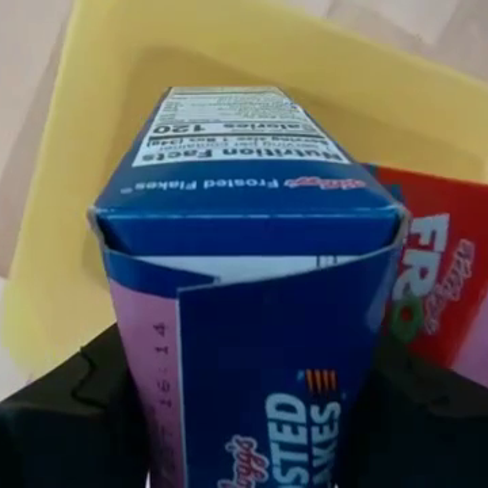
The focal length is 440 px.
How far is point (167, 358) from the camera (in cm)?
6.3
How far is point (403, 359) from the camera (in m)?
0.07
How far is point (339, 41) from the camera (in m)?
0.18
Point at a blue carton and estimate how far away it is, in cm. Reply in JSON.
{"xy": [248, 225], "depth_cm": 5.5}
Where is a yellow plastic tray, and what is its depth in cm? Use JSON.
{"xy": [418, 119], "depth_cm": 19.0}
